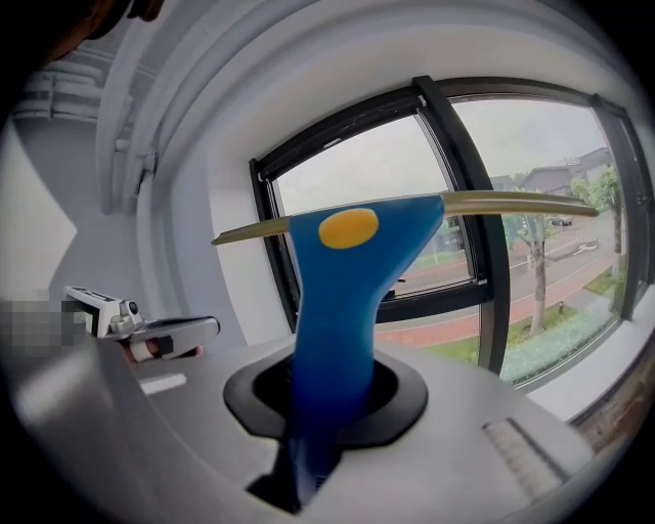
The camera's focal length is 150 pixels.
1. What's the camera depth reading for the squeegee seen at (347, 275)?
Maybe 2.9 inches.
2. Let me know the depth of the spot at (269, 276).
Maybe 27.6 inches.
3. Please identify which of the spot at (238, 213) and the spot at (416, 220) is nearest the camera.
The closer one is the spot at (416, 220).
4. Need depth of the spot at (319, 267) from the camera.
Roughly 3.1 inches from the viewpoint.
5. Depth comparison between the spot at (274, 261) and the spot at (242, 263): which is farther?
It's the spot at (274, 261).
6. Depth reading at the spot at (334, 139)?
The spot at (334, 139) sits about 21.7 inches away.
7. How far do you reckon the spot at (334, 139) is from the squeegee seen at (347, 275)?
Estimated: 27.5 inches.
